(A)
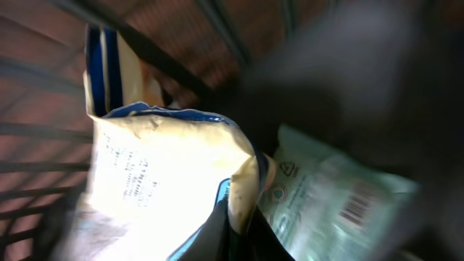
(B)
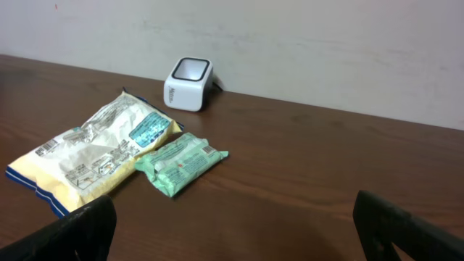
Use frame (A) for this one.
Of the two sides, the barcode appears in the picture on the right.
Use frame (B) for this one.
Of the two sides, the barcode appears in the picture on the left.
